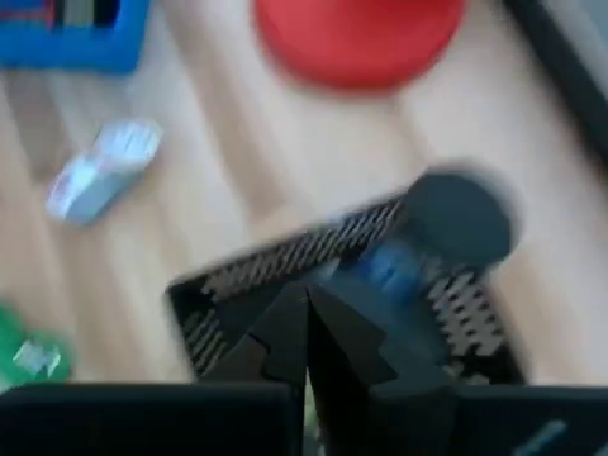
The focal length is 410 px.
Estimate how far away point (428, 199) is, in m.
0.165
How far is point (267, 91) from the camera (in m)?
0.290
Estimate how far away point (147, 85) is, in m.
0.297
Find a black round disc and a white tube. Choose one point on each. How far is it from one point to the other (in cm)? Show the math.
Black round disc: pixel (456, 219), depth: about 16.3 cm
White tube: pixel (104, 171), depth: about 25.5 cm
Difference in the image plane: about 17.9 cm
Depth difference = 25.5 - 16.3 = 9.2 cm
Straight-line distance = sqrt(difference in the image plane^2 + depth difference^2) = sqrt(17.9^2 + 9.2^2) = 20.1 cm
